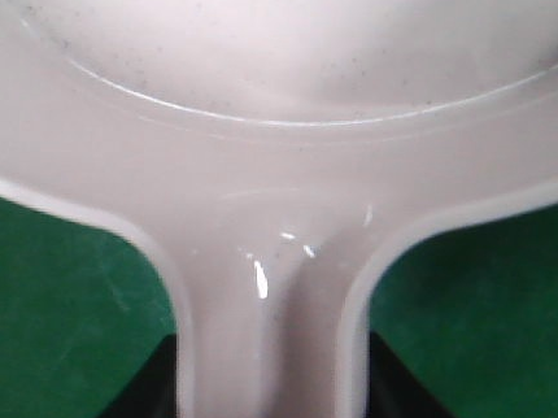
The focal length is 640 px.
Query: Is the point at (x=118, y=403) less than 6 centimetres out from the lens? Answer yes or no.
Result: No
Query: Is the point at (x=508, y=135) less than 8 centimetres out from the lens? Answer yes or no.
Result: No
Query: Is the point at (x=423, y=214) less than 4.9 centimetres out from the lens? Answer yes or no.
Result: No
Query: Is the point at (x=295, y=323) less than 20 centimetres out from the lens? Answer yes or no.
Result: Yes
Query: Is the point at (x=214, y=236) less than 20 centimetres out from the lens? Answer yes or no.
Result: Yes
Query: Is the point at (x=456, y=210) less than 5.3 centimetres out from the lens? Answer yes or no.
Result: No
